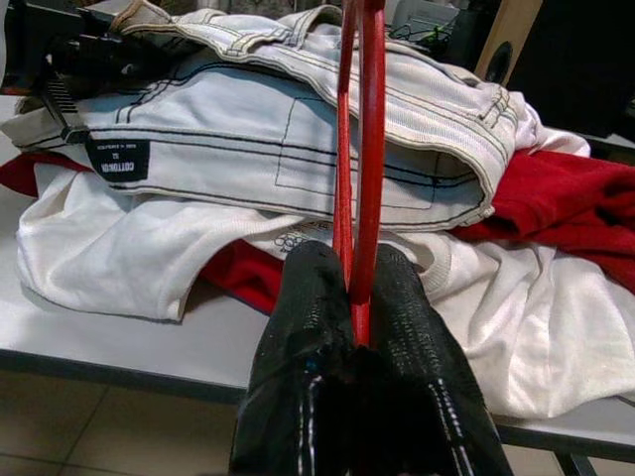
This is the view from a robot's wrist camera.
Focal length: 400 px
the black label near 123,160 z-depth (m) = 0.217
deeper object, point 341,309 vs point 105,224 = point 105,224
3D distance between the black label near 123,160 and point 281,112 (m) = 0.092
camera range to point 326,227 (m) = 0.201
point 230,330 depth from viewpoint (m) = 0.224
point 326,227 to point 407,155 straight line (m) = 0.053
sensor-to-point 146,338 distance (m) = 0.209
